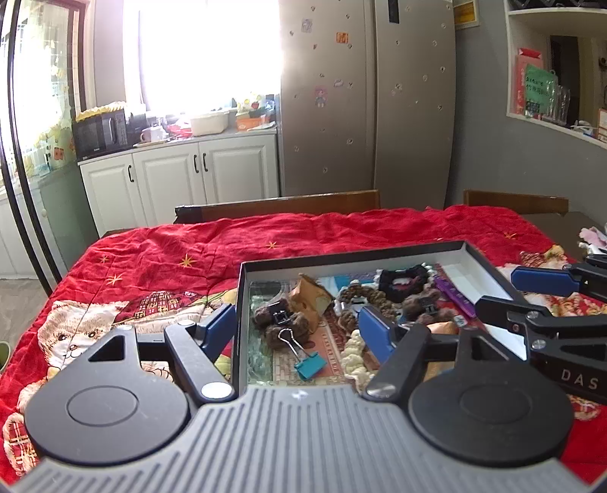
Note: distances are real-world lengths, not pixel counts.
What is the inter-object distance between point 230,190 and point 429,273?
1.54 metres

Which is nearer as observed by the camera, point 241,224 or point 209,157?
point 241,224

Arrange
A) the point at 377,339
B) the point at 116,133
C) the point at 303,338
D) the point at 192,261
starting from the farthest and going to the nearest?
1. the point at 116,133
2. the point at 192,261
3. the point at 303,338
4. the point at 377,339

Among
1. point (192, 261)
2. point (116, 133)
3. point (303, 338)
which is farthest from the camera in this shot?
point (116, 133)

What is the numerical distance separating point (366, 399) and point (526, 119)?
135.0cm

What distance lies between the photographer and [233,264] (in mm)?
397

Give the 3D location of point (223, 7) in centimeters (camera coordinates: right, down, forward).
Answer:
(-56.3, -170.9, 147.1)

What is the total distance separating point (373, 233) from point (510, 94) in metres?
1.13

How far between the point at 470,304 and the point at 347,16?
128.8 cm

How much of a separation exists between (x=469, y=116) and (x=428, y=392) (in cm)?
160.8

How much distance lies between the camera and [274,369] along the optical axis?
24.3 centimetres

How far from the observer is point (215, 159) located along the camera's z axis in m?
1.58

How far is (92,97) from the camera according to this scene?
150.7 cm

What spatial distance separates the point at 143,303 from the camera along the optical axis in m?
0.32

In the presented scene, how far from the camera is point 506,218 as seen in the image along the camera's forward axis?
510mm

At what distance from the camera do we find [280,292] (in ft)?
1.11

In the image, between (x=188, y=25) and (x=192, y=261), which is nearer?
(x=192, y=261)

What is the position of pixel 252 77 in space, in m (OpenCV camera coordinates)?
(-0.343, -1.168, 1.756)

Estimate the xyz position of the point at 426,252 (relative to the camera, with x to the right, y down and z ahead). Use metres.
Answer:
(0.175, 0.016, 0.367)

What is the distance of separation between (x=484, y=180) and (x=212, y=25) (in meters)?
2.05

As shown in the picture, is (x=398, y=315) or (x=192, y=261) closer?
(x=398, y=315)

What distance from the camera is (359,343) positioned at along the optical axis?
243 millimetres

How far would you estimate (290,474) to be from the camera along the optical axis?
0.117 feet
